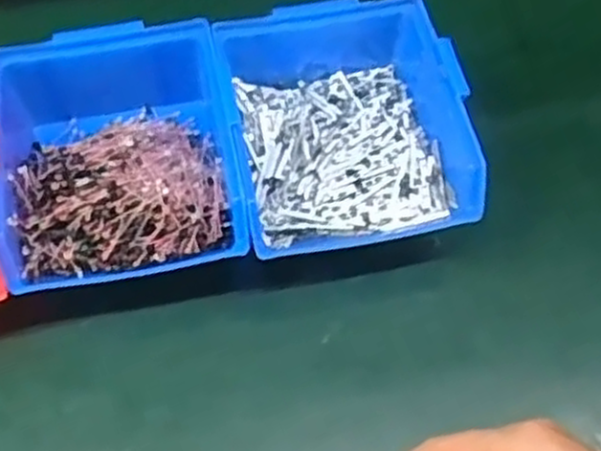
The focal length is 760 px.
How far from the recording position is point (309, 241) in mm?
405

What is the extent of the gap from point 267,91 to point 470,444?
24.0cm

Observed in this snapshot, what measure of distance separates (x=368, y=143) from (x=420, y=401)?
146 mm

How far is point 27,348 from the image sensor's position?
39.3 cm

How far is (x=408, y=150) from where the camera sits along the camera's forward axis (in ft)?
1.417

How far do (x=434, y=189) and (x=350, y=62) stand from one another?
0.380ft

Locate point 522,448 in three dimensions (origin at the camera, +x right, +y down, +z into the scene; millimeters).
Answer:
(92, 93, 316)

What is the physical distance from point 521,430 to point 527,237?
0.152 metres

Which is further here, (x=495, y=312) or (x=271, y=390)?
(x=495, y=312)

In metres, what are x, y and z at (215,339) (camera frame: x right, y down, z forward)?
(-0.044, 0.059, 0.392)

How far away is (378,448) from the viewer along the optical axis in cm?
37.7

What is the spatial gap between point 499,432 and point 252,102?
0.232 meters

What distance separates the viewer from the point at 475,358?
40.6 cm

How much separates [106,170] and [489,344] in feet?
0.737

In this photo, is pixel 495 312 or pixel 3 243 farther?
pixel 495 312

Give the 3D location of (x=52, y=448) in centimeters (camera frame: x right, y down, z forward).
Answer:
(-12.3, 11.0, 36.8)

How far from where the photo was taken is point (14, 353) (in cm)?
39.1

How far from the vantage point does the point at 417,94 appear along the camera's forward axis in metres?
0.453

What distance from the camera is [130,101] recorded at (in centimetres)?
45.7

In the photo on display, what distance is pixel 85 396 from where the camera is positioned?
38.2 cm

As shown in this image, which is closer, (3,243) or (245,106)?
(3,243)
